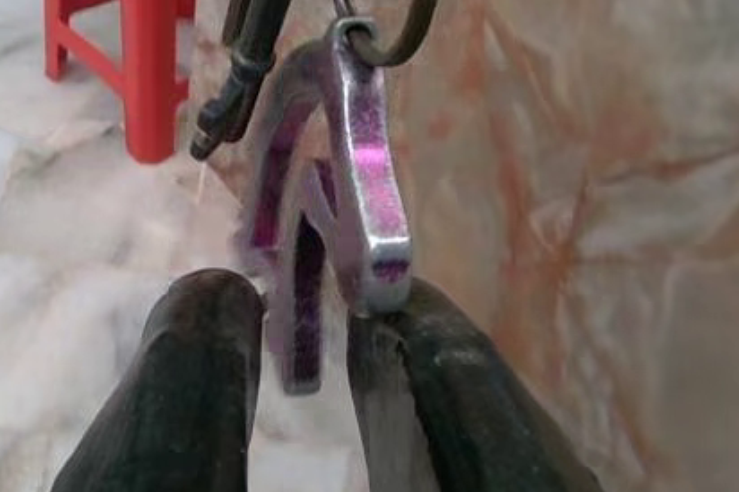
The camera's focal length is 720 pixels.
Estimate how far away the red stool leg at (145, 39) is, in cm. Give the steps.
Physical size ≈ 7.6 cm
Edge pixels: (123, 40), (175, 38)
Apparent size = sqrt((175 - 123)^2 + (40 - 38)^2) = 52 px
Distance = focal length * physical size / apparent size = 720 * 7.6 / 52 = 105.2 cm
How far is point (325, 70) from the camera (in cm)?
9.1
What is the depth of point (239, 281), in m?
0.08
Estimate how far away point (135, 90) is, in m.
1.11
